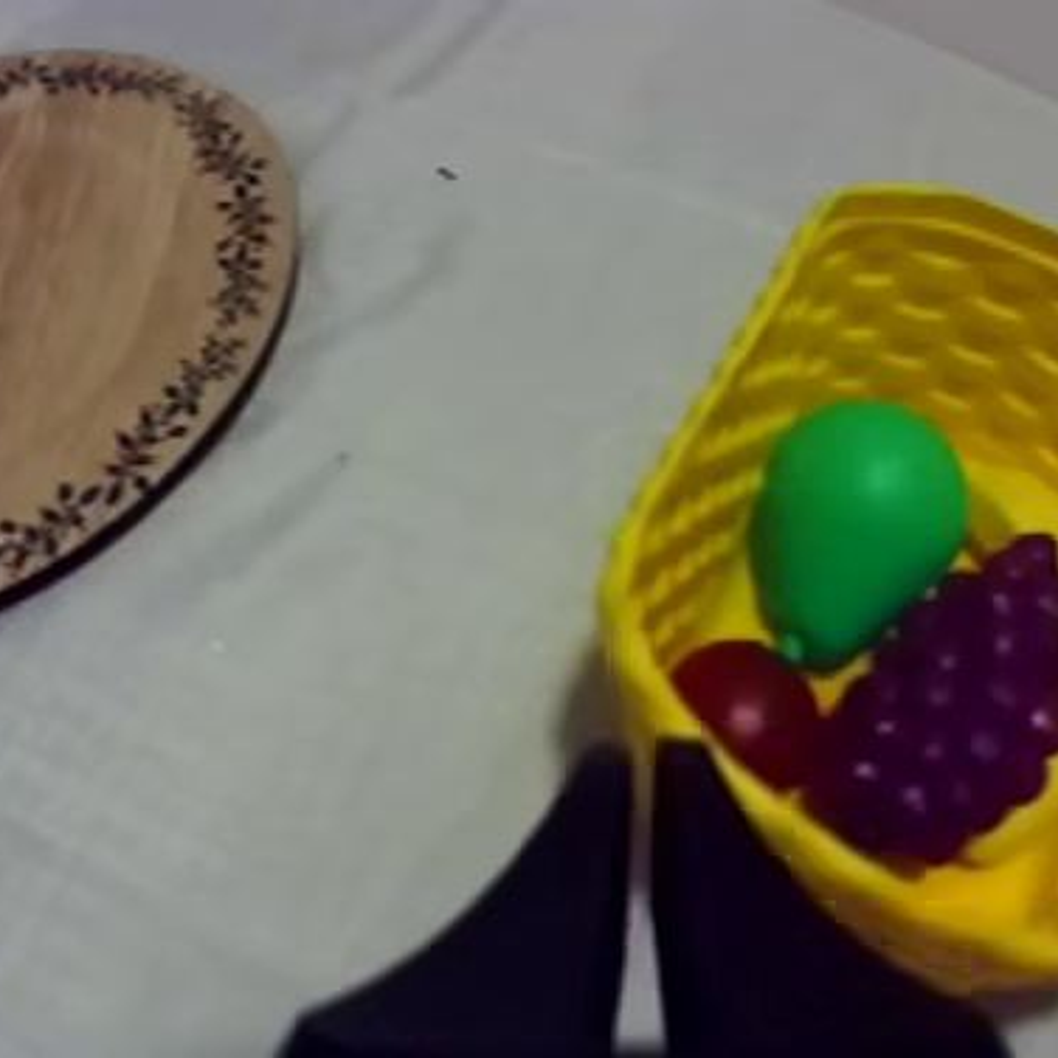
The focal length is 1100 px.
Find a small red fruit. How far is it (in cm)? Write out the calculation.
Position in the image: (747, 704)
Edge pixels: (702, 650), (805, 753)
Apparent size = sqrt((805 - 702)**2 + (753 - 650)**2) = 146 px
Actual size ~ 4.0 cm
Distance = focal length * actual size / apparent size = 1100 * 4.0 / 146 = 30.1 cm
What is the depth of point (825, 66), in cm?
52.1
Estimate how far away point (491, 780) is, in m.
0.296
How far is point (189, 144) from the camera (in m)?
0.396
